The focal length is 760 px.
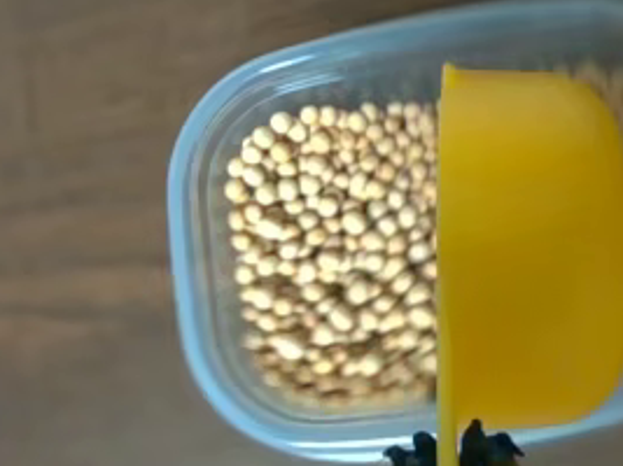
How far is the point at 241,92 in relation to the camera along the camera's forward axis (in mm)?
224

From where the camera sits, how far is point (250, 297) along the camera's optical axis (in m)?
0.233

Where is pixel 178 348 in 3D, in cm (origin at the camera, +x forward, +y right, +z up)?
(29.4, -4.8, -4.3)

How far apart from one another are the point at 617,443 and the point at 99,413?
0.623ft

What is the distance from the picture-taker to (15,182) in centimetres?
32.1

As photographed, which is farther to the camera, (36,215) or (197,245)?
(36,215)

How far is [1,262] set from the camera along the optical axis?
31.7cm

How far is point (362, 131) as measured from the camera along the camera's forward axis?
0.794 ft

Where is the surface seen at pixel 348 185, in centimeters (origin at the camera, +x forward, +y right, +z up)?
(24.3, 1.3, 1.5)

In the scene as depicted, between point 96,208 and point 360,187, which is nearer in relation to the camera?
point 360,187

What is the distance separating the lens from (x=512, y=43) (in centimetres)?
21.4

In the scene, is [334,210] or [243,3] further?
[243,3]

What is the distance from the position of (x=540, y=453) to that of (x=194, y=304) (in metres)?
0.132

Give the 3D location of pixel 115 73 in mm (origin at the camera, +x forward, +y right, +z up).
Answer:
(320, -77, 64)

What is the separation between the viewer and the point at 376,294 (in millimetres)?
230

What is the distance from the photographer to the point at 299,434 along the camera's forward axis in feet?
0.679

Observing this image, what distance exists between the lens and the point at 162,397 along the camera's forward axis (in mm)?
292

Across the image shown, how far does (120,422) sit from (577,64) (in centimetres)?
20.7

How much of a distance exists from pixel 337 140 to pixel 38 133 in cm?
14.1

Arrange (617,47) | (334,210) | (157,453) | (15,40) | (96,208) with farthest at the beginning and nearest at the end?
(15,40)
(96,208)
(157,453)
(334,210)
(617,47)

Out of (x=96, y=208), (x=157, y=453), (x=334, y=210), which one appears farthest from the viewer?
(x=96, y=208)

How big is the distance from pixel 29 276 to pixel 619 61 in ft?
0.761

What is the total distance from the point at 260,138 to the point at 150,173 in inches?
3.41
